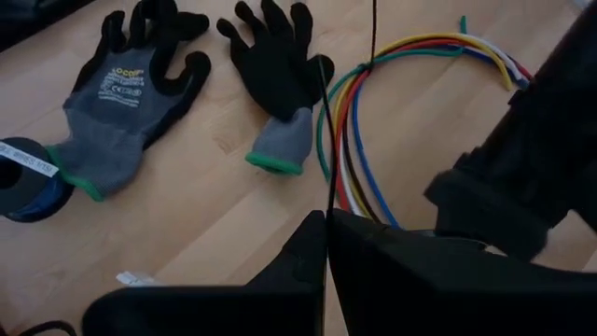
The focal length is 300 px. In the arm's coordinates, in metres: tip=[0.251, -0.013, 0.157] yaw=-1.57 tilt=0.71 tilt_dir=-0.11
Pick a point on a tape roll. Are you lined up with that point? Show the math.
Tape roll: pixel (22, 178)
Where the gripper would land if it went straight down: (293, 258)
Gap right in the picture ≈ -0.226 m
Gap up in the picture ≈ 0.059 m
Picture right, in the arm's axes = (cos(yaw), sin(yaw)) = (cos(-1.57), sin(-1.57)) = (0.001, -1.000)
Picture up, in the arm's axes = (-sin(yaw), cos(yaw)) = (1.000, 0.001)
Move = gap right × picture right + gap up × picture up = -0.226 × (0.001, -1.000) + 0.059 × (1.000, 0.001) = (0.059, 0.226) m
New position = tip + move = (0.251, -0.013) + (0.059, 0.226) = (0.310, 0.213) m
Distance to move = √(0.059² + 0.226²) = 0.234 m
Lined up (within 0.02 m)? 0.234 ≥ 0.02, so no
